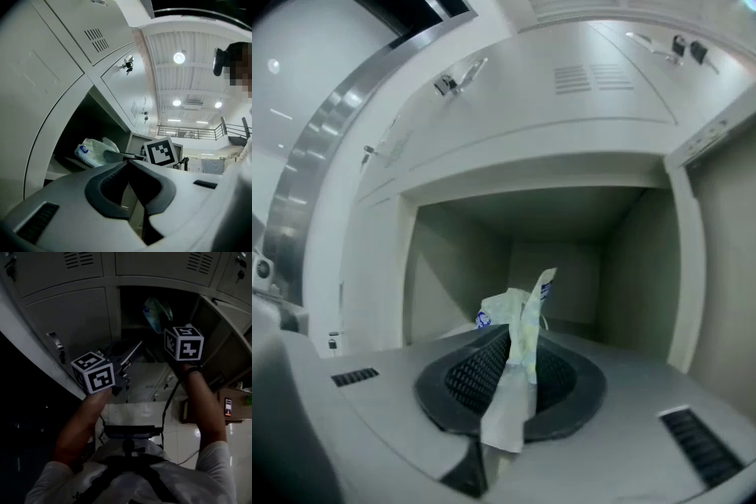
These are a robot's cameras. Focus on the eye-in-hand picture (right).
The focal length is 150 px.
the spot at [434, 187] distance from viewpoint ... 141 millimetres
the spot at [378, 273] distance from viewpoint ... 158 millimetres
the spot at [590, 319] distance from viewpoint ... 387 millimetres
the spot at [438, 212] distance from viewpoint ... 249 millimetres
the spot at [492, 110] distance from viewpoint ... 116 millimetres
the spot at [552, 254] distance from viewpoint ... 463 millimetres
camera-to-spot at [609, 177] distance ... 82 millimetres
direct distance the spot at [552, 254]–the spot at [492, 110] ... 410 millimetres
